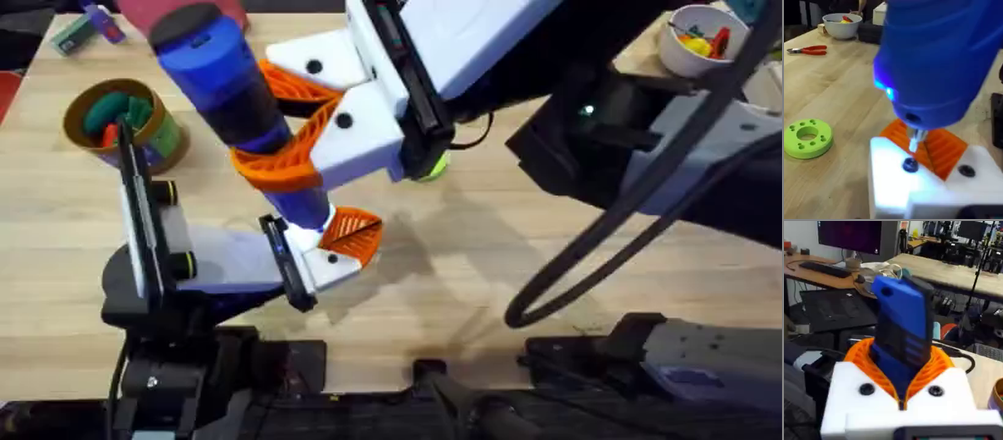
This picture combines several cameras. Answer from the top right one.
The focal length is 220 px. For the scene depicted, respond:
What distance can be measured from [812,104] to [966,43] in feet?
1.479

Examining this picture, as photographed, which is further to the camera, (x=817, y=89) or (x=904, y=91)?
(x=817, y=89)

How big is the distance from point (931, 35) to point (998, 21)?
2.2 centimetres

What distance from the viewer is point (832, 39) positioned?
0.847m

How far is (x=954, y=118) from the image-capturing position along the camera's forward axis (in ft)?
0.336

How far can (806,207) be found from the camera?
0.942 feet

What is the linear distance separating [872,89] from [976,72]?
1.586ft

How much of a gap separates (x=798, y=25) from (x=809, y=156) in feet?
7.852

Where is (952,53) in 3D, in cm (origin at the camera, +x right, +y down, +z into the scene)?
(2.0, -1.9, 7.9)

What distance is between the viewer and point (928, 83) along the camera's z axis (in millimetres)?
87

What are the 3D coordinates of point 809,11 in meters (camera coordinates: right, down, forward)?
(-1.023, -1.208, 2.612)

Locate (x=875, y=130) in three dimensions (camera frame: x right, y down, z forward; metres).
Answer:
(-0.036, 0.041, 0.436)

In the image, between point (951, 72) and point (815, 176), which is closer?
point (951, 72)

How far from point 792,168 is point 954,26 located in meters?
0.337

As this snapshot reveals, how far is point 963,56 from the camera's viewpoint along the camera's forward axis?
0.080 metres

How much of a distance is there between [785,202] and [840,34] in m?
0.670

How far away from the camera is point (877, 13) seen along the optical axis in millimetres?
813

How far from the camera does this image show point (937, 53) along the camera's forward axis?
0.079m

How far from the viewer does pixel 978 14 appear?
0.242ft

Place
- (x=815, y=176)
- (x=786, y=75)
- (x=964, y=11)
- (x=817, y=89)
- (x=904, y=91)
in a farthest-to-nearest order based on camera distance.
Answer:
(x=786, y=75)
(x=817, y=89)
(x=815, y=176)
(x=904, y=91)
(x=964, y=11)

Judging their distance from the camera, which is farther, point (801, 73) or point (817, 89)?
point (801, 73)

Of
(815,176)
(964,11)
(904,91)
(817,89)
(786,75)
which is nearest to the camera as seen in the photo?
(964,11)

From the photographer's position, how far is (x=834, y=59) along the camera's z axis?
0.692 m
